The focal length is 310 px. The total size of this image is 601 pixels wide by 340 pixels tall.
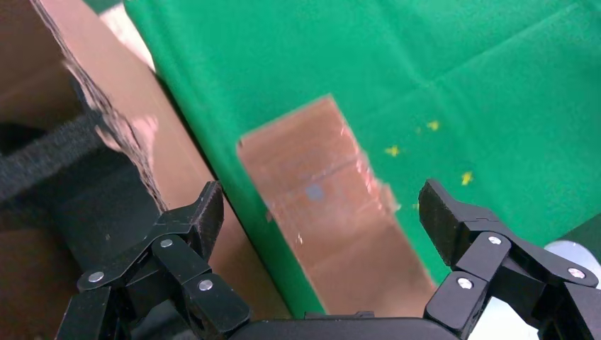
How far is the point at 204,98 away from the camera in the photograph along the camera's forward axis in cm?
35.6

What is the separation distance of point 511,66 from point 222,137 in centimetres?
37.3

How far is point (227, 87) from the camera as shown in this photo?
1.177ft

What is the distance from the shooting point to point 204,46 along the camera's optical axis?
0.357m

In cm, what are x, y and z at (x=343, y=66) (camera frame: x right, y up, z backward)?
(5.1, 12.9, -36.9)

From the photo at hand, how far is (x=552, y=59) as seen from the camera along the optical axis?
397 millimetres

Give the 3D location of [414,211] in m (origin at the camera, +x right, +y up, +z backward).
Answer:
(0.135, -0.045, -0.369)

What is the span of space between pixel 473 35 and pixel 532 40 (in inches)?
3.20

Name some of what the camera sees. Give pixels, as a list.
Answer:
- carton wall (166, 149)

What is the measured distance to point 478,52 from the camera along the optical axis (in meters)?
0.385

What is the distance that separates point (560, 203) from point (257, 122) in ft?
1.296

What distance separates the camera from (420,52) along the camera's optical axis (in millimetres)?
378

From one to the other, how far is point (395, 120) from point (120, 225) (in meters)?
0.346

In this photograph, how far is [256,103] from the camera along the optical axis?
361mm

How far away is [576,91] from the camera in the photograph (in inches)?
15.76
